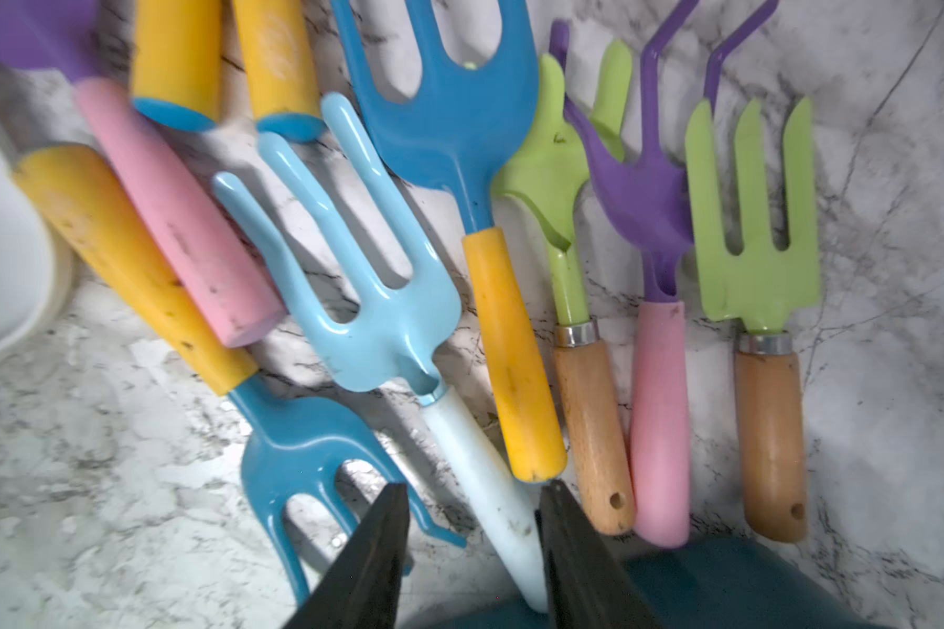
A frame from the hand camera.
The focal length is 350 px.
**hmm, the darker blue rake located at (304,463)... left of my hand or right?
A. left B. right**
A. left

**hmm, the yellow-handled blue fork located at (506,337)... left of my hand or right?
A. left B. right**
B. right

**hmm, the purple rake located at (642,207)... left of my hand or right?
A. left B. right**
B. right

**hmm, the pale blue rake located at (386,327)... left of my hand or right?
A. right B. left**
B. left

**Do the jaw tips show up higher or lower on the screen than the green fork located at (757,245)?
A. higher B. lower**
B. lower

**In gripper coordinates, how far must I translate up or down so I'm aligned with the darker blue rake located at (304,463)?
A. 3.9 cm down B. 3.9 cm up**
A. 3.9 cm down

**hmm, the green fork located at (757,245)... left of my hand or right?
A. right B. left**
A. right

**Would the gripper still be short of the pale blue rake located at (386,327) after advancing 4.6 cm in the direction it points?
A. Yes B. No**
A. Yes

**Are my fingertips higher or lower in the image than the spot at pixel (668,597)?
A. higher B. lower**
A. higher

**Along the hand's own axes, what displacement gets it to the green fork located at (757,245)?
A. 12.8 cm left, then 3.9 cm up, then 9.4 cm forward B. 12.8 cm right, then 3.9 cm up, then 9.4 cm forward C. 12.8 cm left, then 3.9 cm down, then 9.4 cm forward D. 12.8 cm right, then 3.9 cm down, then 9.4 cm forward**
B. 12.8 cm right, then 3.9 cm up, then 9.4 cm forward

